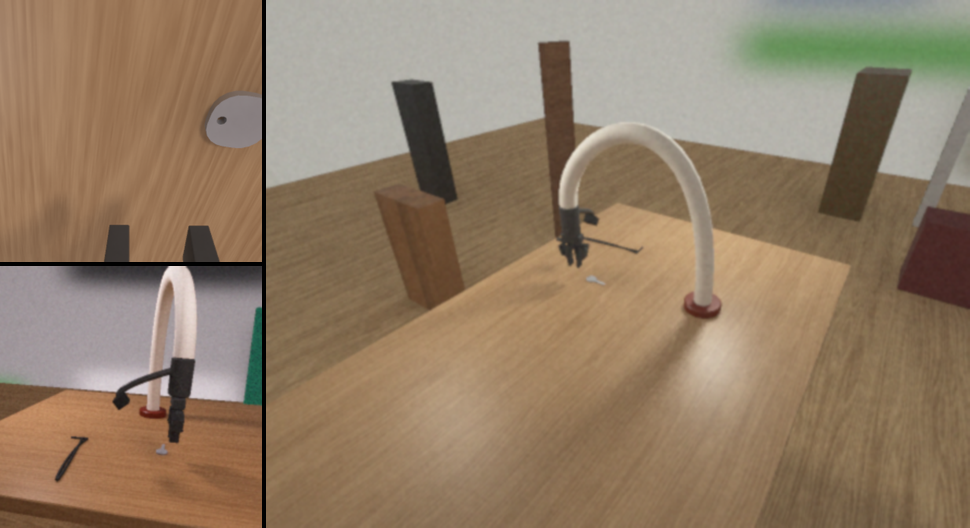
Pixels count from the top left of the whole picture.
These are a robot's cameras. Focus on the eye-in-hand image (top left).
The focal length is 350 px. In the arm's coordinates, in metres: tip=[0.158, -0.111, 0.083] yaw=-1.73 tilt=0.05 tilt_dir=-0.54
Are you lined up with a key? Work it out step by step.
Key: pixel (258, 122)
Spot straight below the gripper: (148, 153)
Offset right in the picture ~ 0.044 m
Offset up in the picture ~ 0.019 m
Picture right, in the arm's axes = (cos(yaw), sin(yaw)) = (cos(-1.73), sin(-1.73)) = (-0.159, -0.987)
Picture up, in the arm's axes = (-sin(yaw), cos(yaw)) = (0.987, -0.159)
Move = offset right * picture right + offset up * picture up = 0.044 * (-0.159, -0.987) + 0.019 * (0.987, -0.159) = (0.012, -0.046) m
Target = tip + move = (0.158, -0.111) + (0.012, -0.046) = (0.170, -0.157) m
Length of the move = sqrt(0.012**2 + (-0.046)**2) = 0.048 m
Lined up (within 0.02 m)? 0.048 >= 0.02, so no
